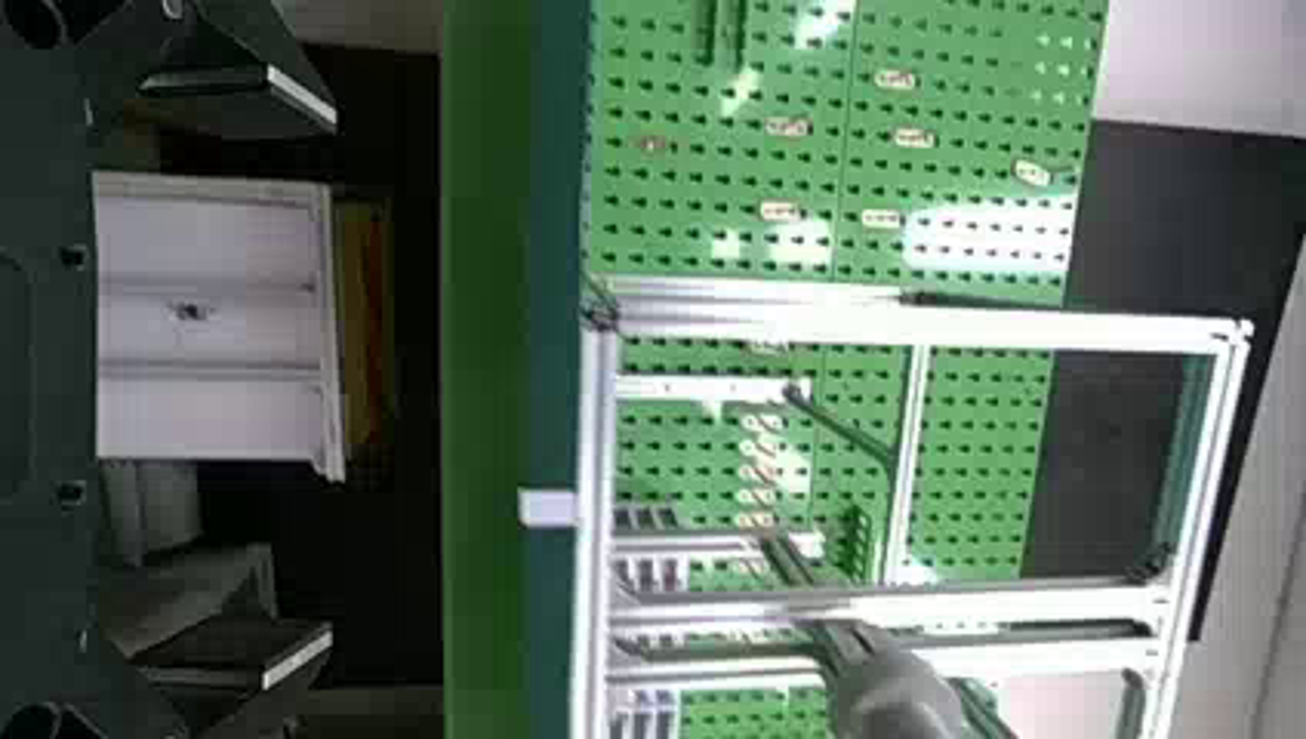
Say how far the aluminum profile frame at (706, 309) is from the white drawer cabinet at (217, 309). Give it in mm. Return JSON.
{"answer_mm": 683}
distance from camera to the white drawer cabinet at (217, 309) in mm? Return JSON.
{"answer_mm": 788}
